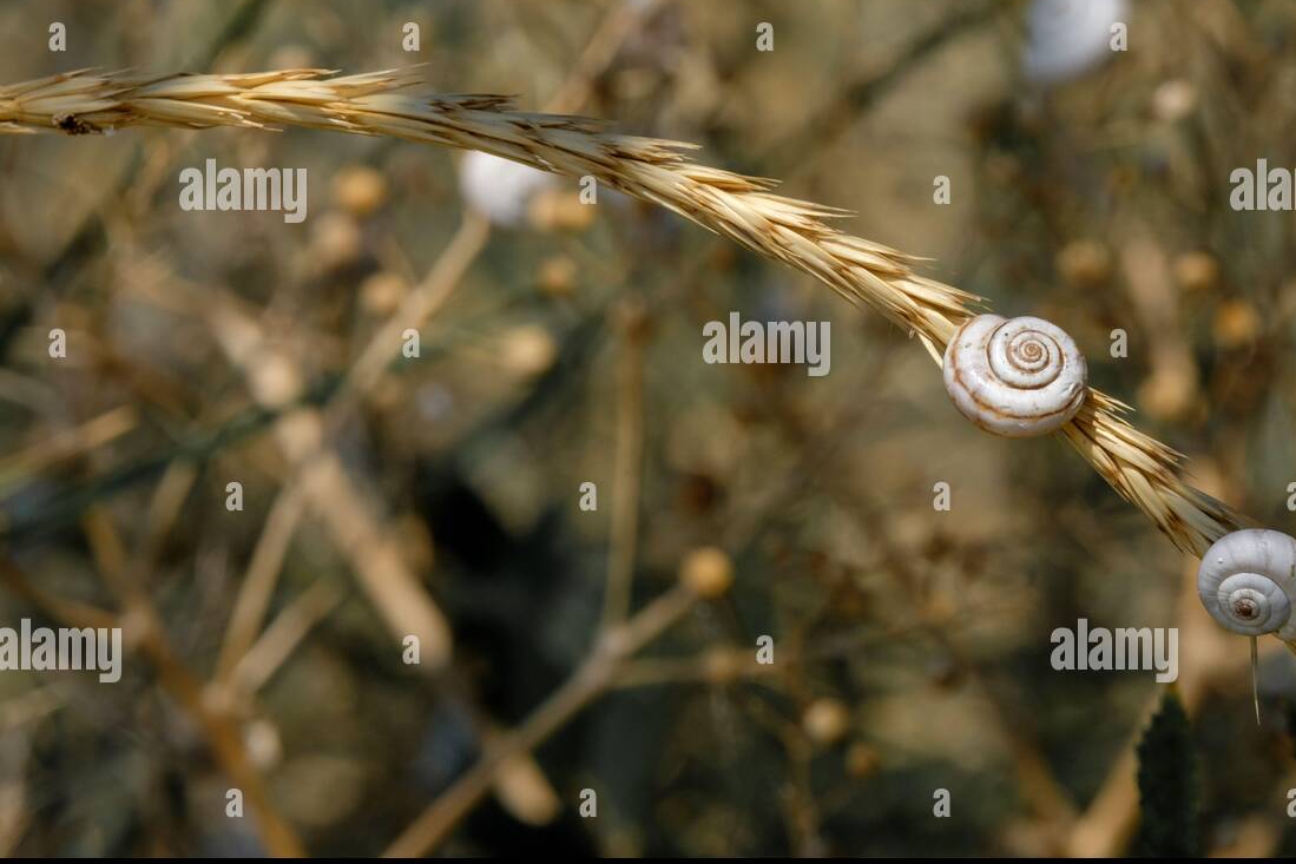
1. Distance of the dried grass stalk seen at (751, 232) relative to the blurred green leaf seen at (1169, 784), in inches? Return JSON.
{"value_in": 3.4}
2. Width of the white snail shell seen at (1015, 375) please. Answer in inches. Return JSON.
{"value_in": 0.5}
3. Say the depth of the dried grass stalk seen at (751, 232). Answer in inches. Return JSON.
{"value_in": 6.9}
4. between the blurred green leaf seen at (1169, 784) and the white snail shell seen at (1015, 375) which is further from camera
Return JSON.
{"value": "blurred green leaf"}
